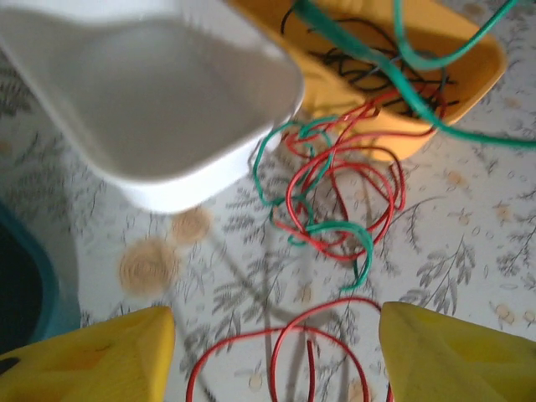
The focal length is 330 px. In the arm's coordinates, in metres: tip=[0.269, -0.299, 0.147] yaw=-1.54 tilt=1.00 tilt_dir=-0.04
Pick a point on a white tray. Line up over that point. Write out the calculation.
White tray: at (166, 91)
Where the gripper would land: (255, 362)
Offset right in the image ≈ -0.087 m
Offset up in the image ≈ 0.225 m
Image right, in the arm's axes = (cos(yaw), sin(yaw)) = (cos(-1.54), sin(-1.54)) = (0.031, -1.000)
Image up, in the arm's axes = (-sin(yaw), cos(yaw)) = (1.000, 0.031)
Move = offset right × image right + offset up × image up = -0.087 × (0.031, -1.000) + 0.225 × (1.000, 0.031) = (0.222, 0.094) m
New position = tip + move = (0.269, -0.299) + (0.222, 0.094) = (0.491, -0.205) m
Length of the move = √(0.222² + 0.094²) = 0.241 m
Lined up already (within 0.02 m)? 0.241 ≥ 0.02, so no
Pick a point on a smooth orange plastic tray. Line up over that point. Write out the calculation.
Smooth orange plastic tray: at (436, 29)
Where the gripper would land: (255, 362)
Offset right in the image ≈ 0.170 m
Offset up in the image ≈ 0.287 m
Image right, in the arm's axes = (cos(yaw), sin(yaw)) = (cos(-1.54), sin(-1.54)) = (0.031, -1.000)
Image up, in the arm's axes = (-sin(yaw), cos(yaw)) = (1.000, 0.031)
Move = offset right × image right + offset up × image up = 0.170 × (0.031, -1.000) + 0.287 × (1.000, 0.031) = (0.292, -0.161) m
New position = tip + move = (0.269, -0.299) + (0.292, -0.161) = (0.561, -0.460) m
Length of the move = √(0.292² + (-0.161)²) = 0.333 m
Lined up already (within 0.02 m)? 0.333 ≥ 0.02, so no
